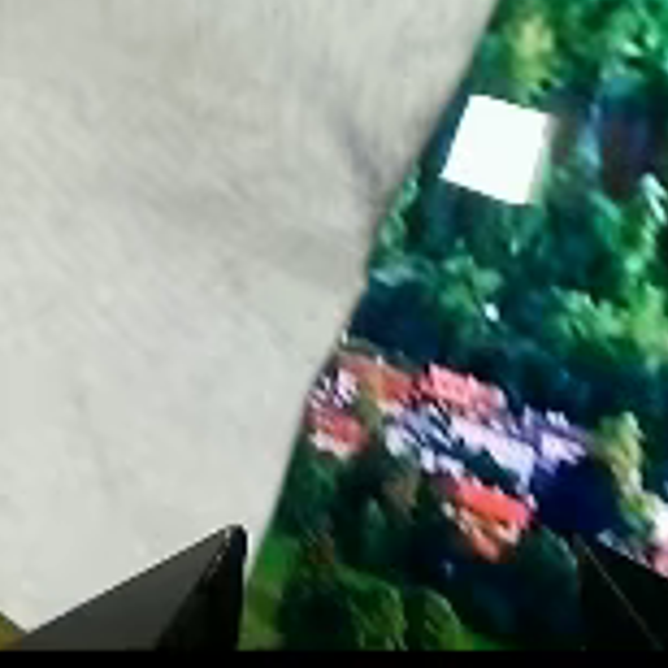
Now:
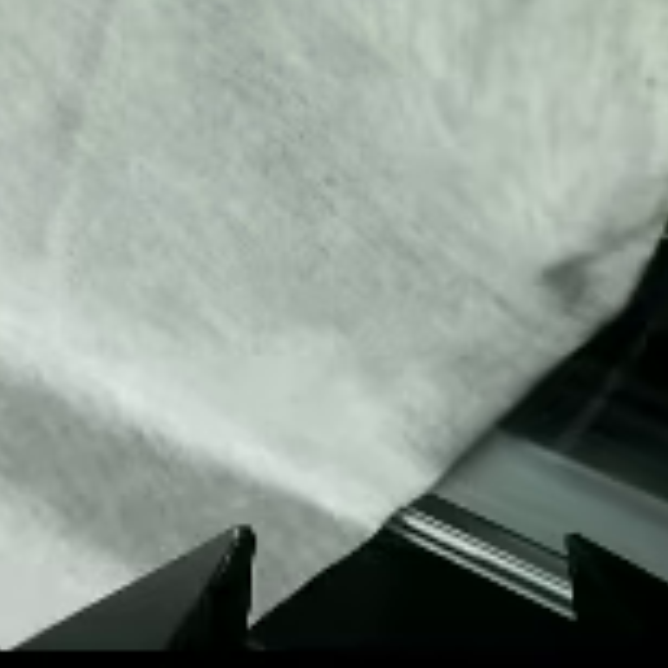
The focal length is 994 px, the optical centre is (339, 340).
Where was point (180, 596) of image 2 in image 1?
on the gripper
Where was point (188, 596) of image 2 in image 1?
on the gripper
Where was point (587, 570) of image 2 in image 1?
on the gripper
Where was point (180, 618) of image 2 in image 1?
on the gripper
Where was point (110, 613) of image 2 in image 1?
on the gripper
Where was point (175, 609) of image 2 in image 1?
on the gripper
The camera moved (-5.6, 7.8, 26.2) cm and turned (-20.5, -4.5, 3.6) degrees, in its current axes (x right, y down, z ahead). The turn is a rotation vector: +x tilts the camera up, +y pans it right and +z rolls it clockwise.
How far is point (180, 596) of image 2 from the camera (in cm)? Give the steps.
In image 1: it moves with the camera, so can't triangulate
Depth by eye ≈ 13.0 cm
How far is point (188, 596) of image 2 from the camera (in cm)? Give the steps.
In image 1: it moves with the camera, so can't triangulate
Depth by eye ≈ 13.1 cm
